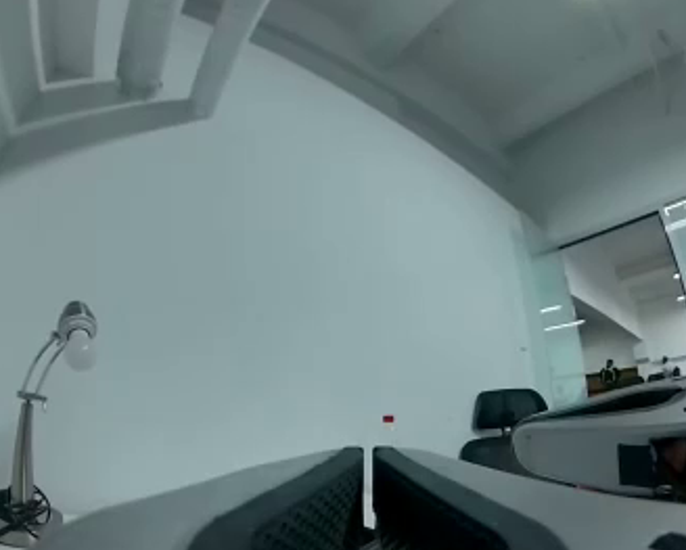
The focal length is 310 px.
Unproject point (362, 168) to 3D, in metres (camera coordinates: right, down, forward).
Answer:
(0.084, -0.471, 1.355)

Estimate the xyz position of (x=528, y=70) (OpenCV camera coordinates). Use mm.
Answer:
(1589, -1841, 2263)

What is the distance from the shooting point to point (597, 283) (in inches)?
148.68

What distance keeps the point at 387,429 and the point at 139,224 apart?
3.020 ft

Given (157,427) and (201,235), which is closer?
(157,427)

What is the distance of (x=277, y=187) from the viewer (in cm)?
105.9

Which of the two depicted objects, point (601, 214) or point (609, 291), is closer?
point (601, 214)

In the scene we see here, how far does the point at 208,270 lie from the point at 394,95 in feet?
6.385

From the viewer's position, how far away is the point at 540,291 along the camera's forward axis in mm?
2071

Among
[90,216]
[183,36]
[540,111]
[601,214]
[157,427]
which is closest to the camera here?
[157,427]

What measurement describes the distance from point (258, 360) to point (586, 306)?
4.359 m

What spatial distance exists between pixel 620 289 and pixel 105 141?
6930mm

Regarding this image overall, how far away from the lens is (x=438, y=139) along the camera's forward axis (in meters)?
2.287

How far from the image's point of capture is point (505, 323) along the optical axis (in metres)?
1.639

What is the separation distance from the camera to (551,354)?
72.95 inches

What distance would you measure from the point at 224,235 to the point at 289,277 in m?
0.229

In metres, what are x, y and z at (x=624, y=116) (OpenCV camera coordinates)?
(2.653, -1.587, 2.212)

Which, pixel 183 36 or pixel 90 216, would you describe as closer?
pixel 90 216

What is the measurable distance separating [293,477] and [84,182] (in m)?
0.975

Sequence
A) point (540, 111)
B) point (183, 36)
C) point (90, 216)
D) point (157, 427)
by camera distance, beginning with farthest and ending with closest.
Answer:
point (540, 111) → point (183, 36) → point (90, 216) → point (157, 427)

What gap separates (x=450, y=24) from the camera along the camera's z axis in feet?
6.587

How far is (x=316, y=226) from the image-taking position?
1098mm

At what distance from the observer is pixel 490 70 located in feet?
7.633
